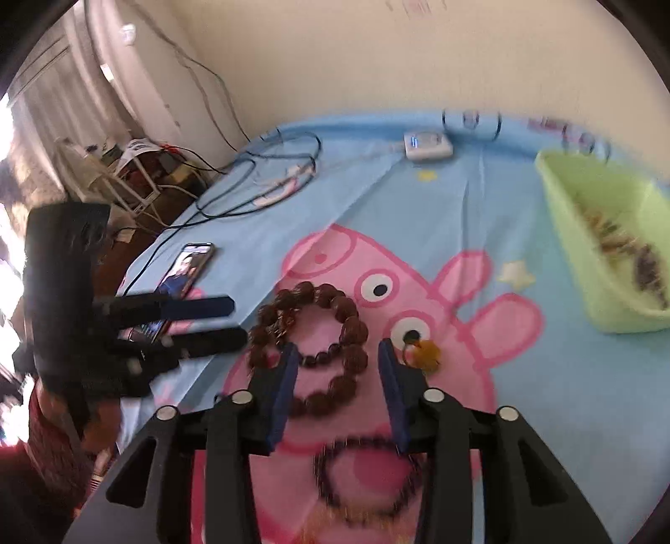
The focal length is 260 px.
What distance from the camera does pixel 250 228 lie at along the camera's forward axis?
0.29 metres

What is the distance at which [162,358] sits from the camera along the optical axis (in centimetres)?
10.7

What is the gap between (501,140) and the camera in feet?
0.76

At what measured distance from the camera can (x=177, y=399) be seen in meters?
0.17

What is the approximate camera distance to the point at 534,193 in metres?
0.19

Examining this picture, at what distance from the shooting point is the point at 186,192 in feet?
1.85

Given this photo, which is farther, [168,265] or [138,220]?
[138,220]

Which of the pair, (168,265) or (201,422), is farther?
(168,265)

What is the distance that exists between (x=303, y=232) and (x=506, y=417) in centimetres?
22.7

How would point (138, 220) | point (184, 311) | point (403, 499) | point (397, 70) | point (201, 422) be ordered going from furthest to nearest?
point (138, 220)
point (397, 70)
point (184, 311)
point (403, 499)
point (201, 422)

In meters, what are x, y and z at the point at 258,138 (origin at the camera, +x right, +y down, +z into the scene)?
(-0.181, -0.341, 0.510)

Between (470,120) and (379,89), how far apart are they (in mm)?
160

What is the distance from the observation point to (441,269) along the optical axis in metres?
0.18

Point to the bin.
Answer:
(561, 201)

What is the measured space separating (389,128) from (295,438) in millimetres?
398

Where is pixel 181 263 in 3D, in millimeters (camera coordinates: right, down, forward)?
(-196, -27, 284)

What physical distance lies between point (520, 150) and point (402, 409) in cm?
32.1

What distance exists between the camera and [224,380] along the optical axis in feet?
0.57
